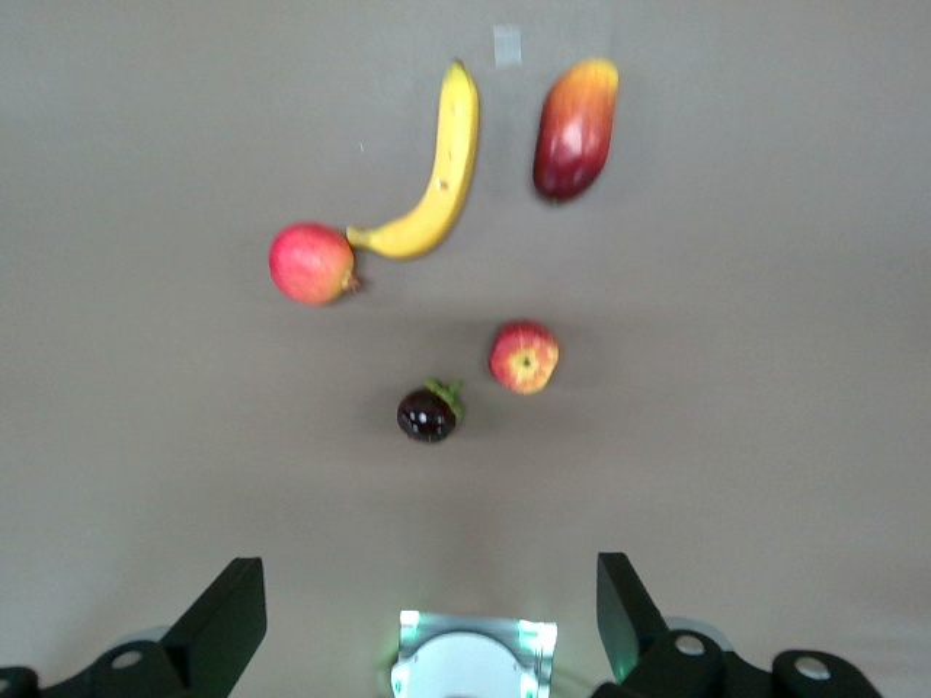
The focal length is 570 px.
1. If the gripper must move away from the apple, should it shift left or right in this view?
left
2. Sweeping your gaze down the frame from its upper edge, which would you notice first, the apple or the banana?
the banana
